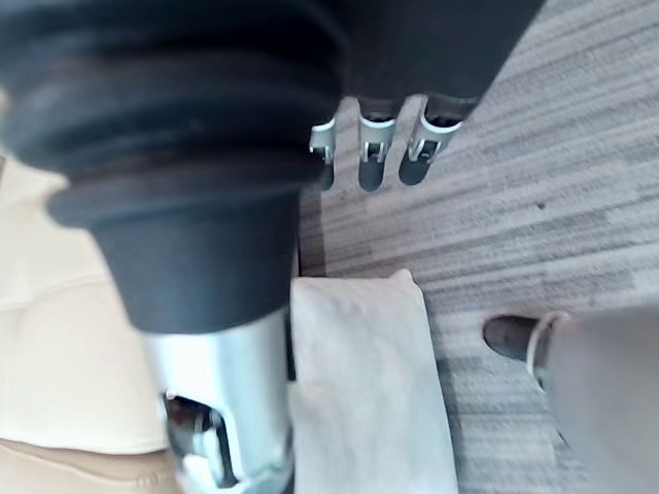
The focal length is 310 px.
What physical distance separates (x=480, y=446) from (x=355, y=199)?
48.4 centimetres

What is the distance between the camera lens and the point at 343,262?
63.7 centimetres

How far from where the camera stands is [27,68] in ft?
0.143

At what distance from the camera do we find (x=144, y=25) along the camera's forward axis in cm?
4.2

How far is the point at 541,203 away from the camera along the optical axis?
0.490 m

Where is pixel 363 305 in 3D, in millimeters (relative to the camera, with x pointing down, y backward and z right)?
(61, -405, 57)

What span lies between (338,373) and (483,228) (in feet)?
1.189

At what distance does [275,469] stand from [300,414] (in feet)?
0.809

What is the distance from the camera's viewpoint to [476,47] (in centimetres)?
7.2

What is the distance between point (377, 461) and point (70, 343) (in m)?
0.392

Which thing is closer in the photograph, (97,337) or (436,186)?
(97,337)

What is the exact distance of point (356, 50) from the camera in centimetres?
6.2

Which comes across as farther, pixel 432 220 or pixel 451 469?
pixel 432 220

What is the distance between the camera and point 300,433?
0.290m

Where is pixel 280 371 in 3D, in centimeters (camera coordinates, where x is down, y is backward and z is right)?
(2.6, -7.1, -0.9)

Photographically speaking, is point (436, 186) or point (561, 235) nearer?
point (561, 235)

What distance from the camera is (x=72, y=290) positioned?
1.367 ft

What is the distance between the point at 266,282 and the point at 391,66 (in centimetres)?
5.6

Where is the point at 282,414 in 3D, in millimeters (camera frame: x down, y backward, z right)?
(37, -73, -9)

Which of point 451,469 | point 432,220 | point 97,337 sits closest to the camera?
point 97,337

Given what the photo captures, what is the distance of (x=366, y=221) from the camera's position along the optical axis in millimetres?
634

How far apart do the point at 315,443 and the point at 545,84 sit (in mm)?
655

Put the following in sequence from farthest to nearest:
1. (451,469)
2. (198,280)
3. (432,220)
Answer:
(432,220)
(451,469)
(198,280)
